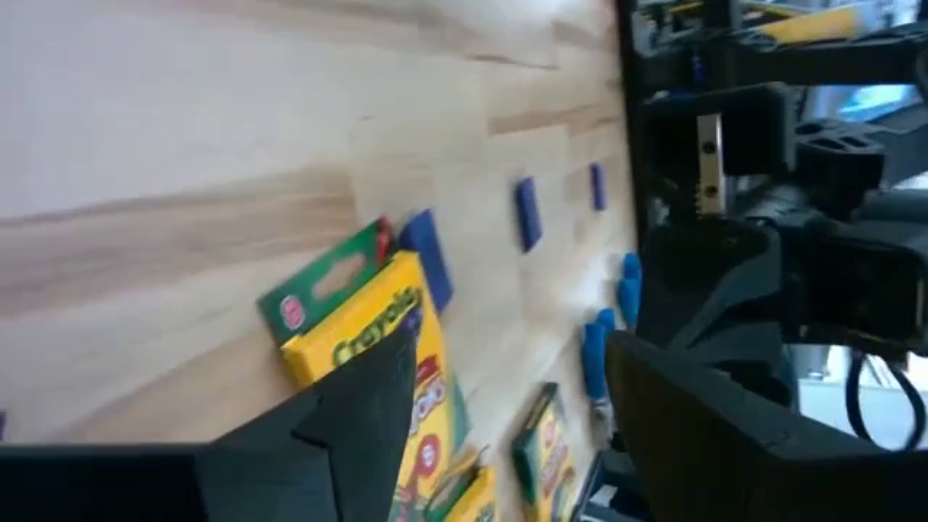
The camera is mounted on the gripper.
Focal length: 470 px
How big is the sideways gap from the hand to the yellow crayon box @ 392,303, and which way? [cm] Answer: Left: 4.0 cm
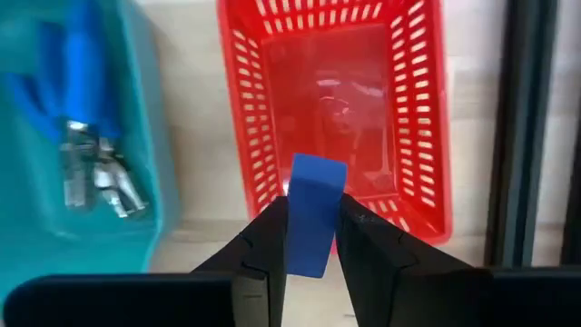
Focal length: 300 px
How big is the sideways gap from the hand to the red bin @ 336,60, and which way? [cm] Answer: Right: 2.3 cm
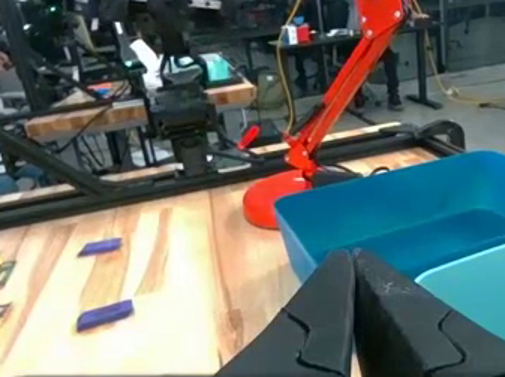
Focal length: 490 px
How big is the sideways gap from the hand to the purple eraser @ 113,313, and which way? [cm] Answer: Left: 19.2 cm
